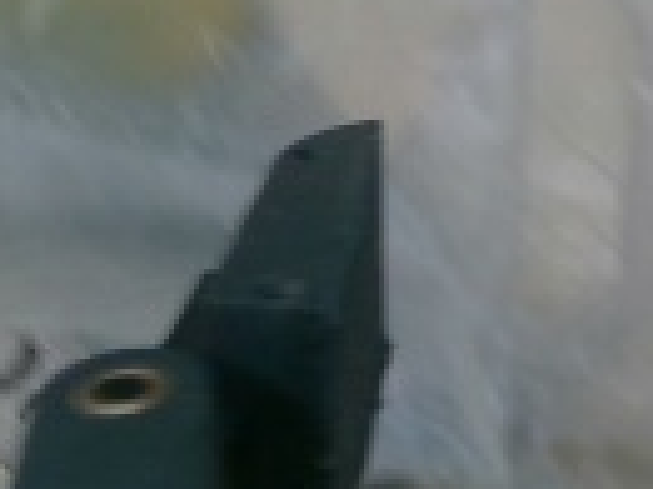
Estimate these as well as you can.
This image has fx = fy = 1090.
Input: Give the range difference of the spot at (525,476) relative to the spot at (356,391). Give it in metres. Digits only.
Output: 0.127
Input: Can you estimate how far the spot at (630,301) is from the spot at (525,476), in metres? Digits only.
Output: 0.041
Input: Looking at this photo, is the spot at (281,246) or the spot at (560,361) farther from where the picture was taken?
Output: spot at (560,361)
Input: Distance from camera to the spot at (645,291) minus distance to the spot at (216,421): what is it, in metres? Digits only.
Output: 0.147
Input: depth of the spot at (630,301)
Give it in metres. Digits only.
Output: 0.217
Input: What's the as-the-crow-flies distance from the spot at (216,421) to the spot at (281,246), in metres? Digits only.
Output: 0.015
